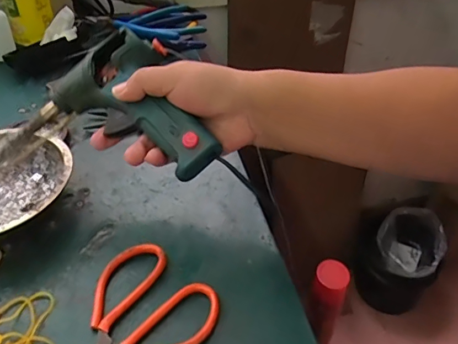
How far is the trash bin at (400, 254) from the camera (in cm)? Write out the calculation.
Opposite edges: (402, 206), (401, 314)
Real size ≈ 26.0 cm
Apparent size = √((402 − 401)² + (314 − 206)²) = 108 px
Focal length ≈ 430 px
Distance = focal length × real size / apparent size = 430 × 26.0 / 108 = 103.5 cm
